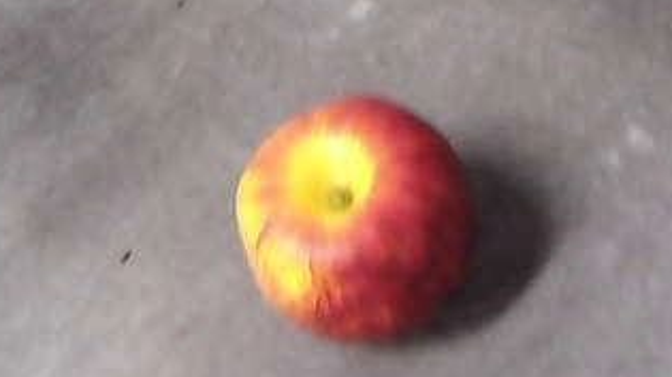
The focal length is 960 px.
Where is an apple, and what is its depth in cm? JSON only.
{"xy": [355, 197], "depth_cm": 27.9}
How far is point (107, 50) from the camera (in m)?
0.426
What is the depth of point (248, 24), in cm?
40.5
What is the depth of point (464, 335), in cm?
31.4
